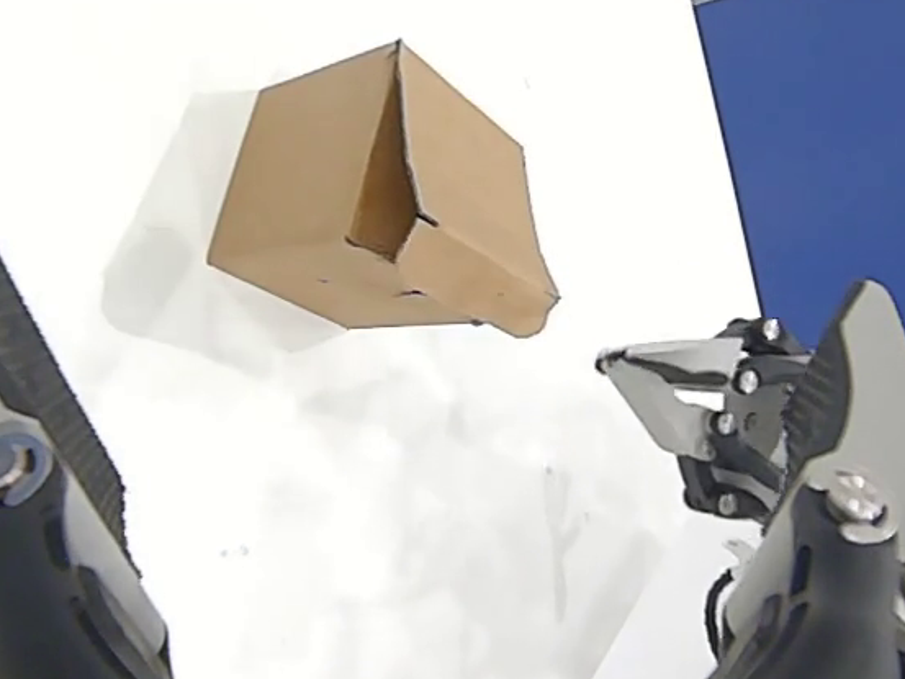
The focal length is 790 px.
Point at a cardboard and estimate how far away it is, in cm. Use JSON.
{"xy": [373, 200], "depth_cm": 26.3}
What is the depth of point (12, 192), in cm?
25.1
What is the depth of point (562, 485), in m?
0.48
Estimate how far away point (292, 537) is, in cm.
32.6
